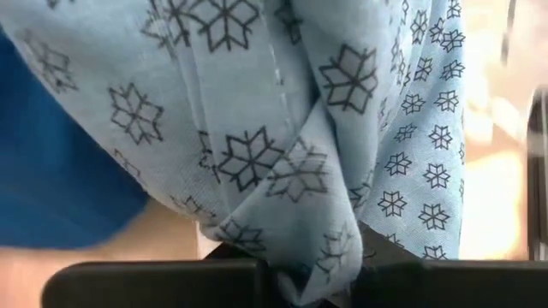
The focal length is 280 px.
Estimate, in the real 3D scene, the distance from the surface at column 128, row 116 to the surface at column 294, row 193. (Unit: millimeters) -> 49 millimeters
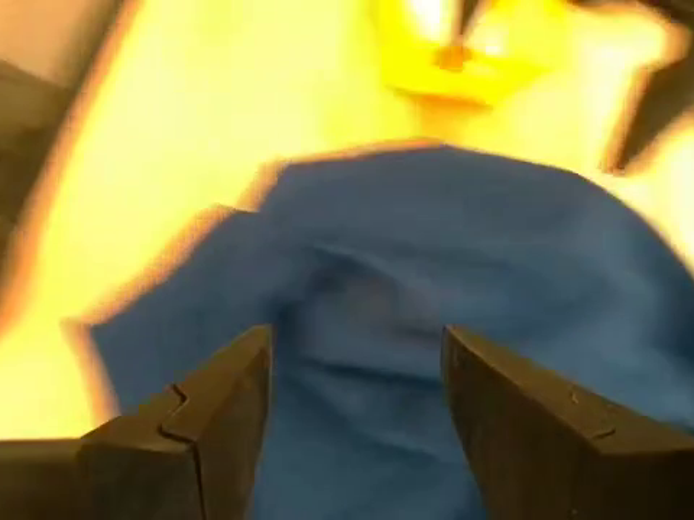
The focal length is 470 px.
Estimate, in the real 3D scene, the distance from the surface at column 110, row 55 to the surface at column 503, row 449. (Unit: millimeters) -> 304 millimeters
